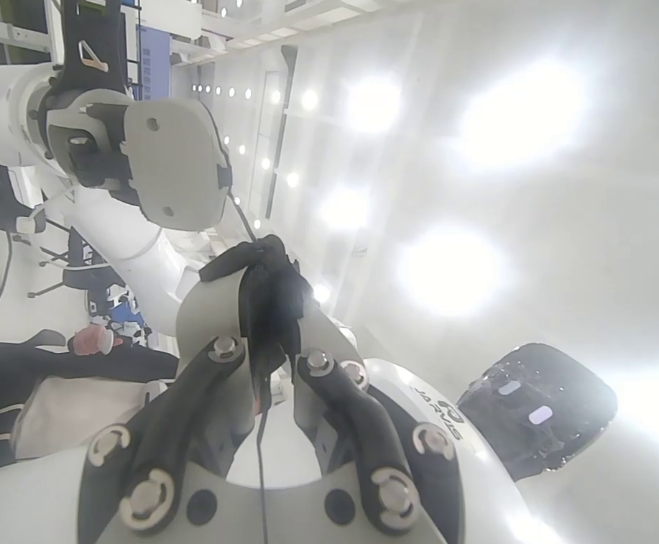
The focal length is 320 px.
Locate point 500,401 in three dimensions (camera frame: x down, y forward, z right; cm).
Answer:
(20.5, 55.3, 26.1)

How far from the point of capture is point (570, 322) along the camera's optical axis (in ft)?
11.217

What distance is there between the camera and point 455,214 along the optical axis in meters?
4.273

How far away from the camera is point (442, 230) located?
4.423m

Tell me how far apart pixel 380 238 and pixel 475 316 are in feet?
5.799

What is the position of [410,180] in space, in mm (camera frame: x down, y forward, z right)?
(-1271, 4763, 1067)

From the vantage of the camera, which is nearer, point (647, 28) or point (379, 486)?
point (379, 486)

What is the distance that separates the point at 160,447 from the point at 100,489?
0.014m

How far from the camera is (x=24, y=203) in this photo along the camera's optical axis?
159.2 cm

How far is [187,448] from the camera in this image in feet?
0.216

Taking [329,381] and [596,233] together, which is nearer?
[329,381]

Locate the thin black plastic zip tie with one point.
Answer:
[262,477]

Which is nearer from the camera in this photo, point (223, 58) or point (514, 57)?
point (514, 57)

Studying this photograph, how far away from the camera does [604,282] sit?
10.589 ft

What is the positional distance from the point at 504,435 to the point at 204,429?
57.0 cm

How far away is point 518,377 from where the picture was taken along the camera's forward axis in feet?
1.897

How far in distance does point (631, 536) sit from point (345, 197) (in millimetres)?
4753

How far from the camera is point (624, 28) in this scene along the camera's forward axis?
316.4 centimetres
